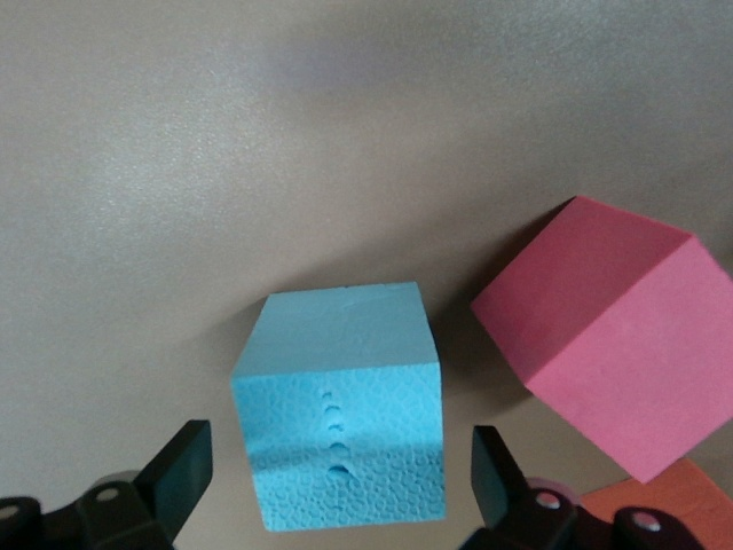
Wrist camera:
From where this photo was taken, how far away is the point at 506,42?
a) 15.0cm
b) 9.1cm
a) 15.0cm
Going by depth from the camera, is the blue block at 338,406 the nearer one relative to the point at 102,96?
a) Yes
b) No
a) Yes
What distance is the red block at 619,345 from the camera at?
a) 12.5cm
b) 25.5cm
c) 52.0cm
a) 12.5cm
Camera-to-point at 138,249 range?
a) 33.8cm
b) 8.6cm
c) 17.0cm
c) 17.0cm
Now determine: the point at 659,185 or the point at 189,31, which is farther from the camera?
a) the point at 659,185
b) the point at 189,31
a) the point at 659,185
